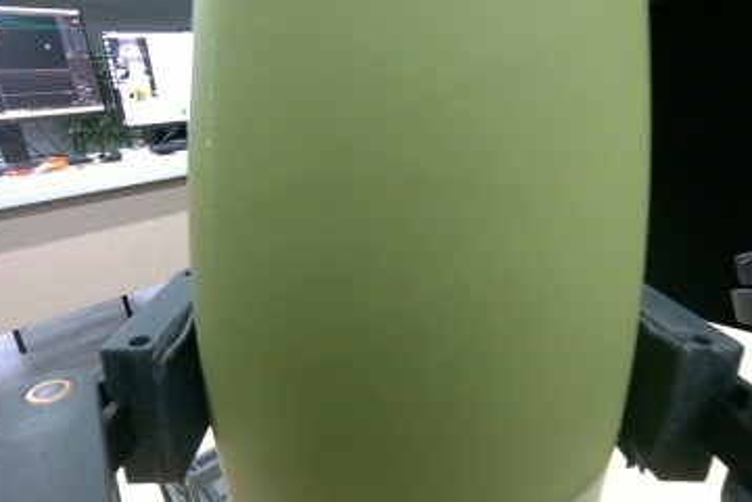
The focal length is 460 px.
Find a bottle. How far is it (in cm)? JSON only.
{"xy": [420, 252], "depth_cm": 5.1}
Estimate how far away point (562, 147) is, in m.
0.051
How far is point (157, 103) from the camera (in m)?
1.734
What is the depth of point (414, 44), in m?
0.047
